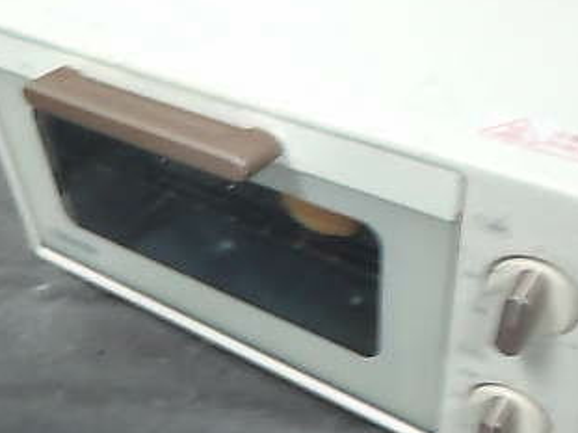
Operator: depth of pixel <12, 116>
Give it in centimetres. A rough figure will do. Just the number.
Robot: 48
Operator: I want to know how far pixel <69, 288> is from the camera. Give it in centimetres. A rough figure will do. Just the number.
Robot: 57
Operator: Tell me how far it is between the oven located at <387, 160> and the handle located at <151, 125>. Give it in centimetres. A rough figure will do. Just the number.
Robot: 11
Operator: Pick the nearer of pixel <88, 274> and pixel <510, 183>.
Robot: pixel <510, 183>
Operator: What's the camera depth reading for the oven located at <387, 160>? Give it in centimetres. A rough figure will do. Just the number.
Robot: 33
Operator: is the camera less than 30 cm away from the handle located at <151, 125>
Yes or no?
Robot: No
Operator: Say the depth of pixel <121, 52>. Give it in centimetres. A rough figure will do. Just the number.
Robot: 39
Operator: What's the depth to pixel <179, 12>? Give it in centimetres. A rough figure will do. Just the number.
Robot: 42
